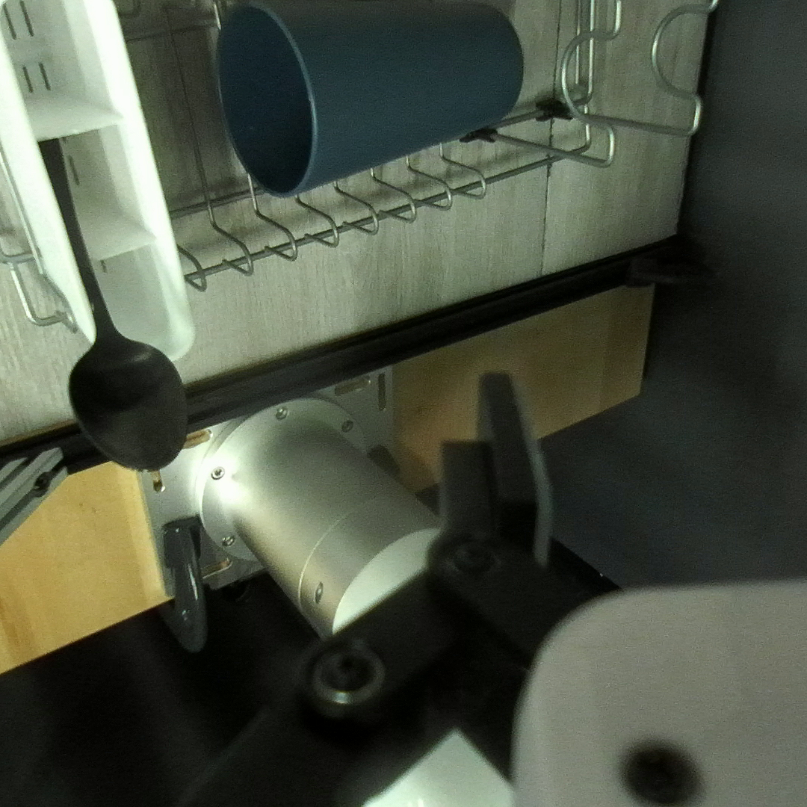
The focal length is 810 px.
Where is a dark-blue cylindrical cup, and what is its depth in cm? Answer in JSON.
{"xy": [362, 79], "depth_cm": 37.1}
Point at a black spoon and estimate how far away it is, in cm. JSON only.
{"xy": [127, 391], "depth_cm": 30.1}
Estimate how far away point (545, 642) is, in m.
0.08
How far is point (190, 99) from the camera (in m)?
0.42
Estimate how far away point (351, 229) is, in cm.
51.3
